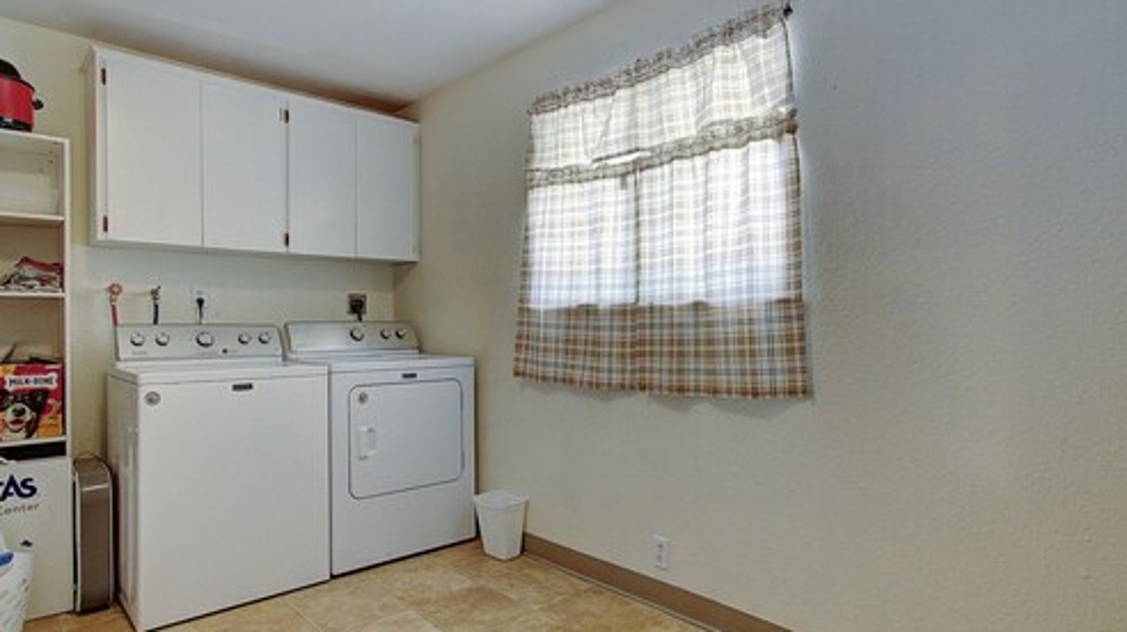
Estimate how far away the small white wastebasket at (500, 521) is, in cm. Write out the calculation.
Edges: (499, 490), (499, 560)
Actual size ~ 35.2 cm
Apparent size = 560 - 490 = 70 px
Focal length ~ 620 px
Distance from the camera = focal length * actual size / apparent size = 620 * 35.2 / 70 = 311.8 cm
